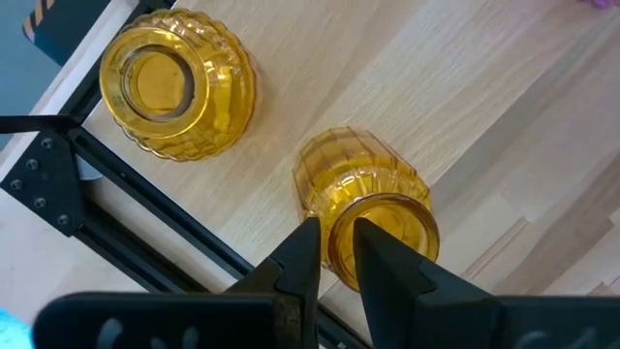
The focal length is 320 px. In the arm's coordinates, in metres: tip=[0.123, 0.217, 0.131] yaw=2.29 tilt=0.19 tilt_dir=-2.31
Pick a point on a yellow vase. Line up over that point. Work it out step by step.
Yellow vase: pixel (177, 77)
Spot straight below the gripper: (340, 232)
Gap right in the picture ≈ -0.057 m
Gap up in the picture ≈ 0.054 m
Picture right, in the arm's axes = (cos(yaw), sin(yaw)) = (cos(2.29), sin(2.29)) = (-0.659, 0.752)
Picture up, in the arm's axes = (-sin(yaw), cos(yaw)) = (-0.752, -0.659)
Move = gap right · picture right + gap up · picture up = -0.057 · (-0.659, 0.752) + 0.054 · (-0.752, -0.659) = (-0.003, -0.078) m
New position = tip + move = (0.123, 0.217) + (-0.003, -0.078) = (0.120, 0.139) m
Length of the move = √((-0.003)² + (-0.078)²) = 0.078 m
Lined up already (within 0.02 m)? 0.078 ≥ 0.02, so no
